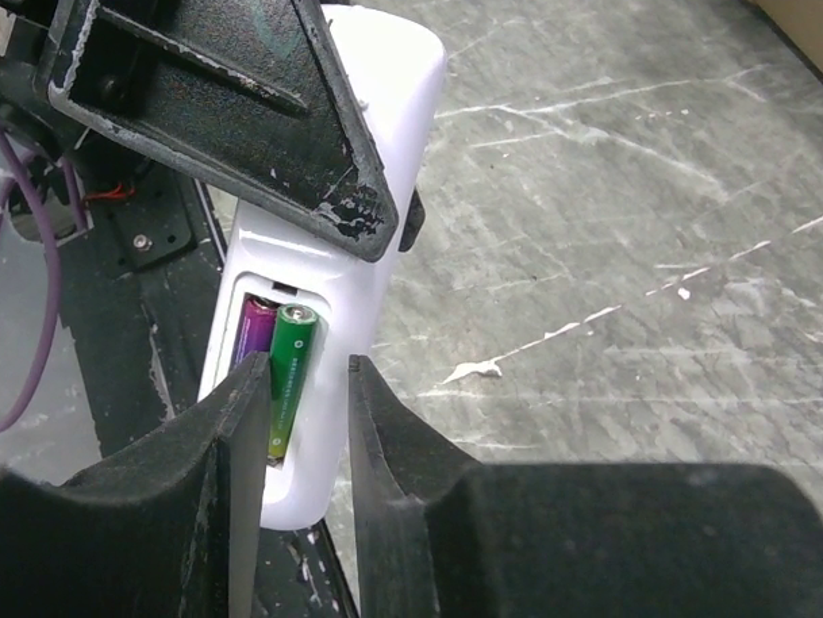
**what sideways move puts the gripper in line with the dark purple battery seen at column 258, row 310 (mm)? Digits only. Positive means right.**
-13

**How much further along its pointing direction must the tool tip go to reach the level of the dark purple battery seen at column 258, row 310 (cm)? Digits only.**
1.2

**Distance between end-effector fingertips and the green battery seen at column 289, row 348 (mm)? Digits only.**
7

